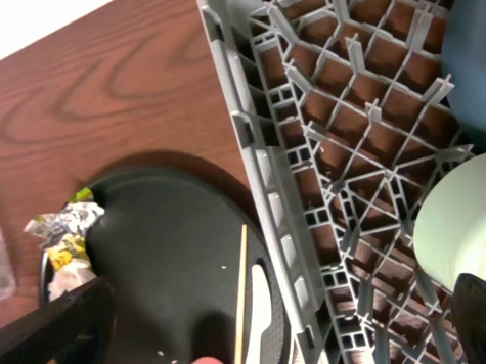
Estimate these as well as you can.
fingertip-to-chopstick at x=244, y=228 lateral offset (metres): 0.05 to the left
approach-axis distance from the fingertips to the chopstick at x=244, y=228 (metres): 0.25
